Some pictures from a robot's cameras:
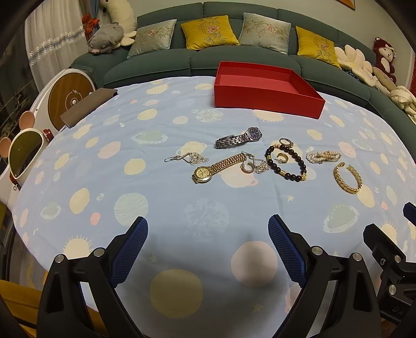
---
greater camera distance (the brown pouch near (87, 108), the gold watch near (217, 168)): brown pouch
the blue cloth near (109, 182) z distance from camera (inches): 8.0
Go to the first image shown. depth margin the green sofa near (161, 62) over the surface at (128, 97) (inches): 17.1
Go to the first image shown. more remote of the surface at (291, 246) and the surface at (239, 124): surface at (239, 124)
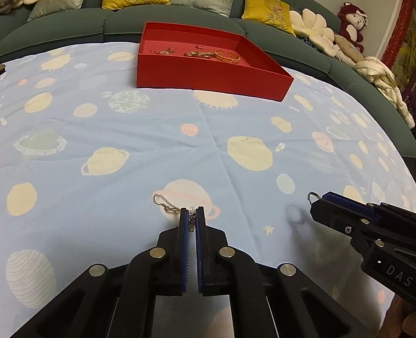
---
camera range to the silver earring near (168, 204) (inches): 5.8
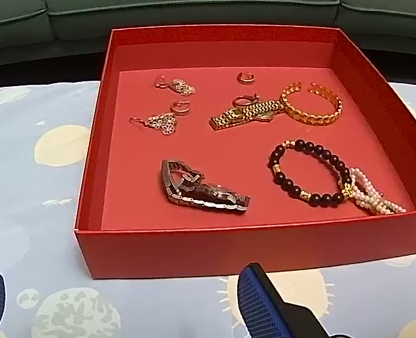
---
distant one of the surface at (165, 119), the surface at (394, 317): surface at (165, 119)
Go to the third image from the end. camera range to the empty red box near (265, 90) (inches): 10.3
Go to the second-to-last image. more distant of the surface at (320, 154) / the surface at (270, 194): surface at (320, 154)
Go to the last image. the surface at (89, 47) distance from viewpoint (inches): 33.7
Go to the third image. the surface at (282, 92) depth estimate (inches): 13.3
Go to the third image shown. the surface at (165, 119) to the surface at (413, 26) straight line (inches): 34.1
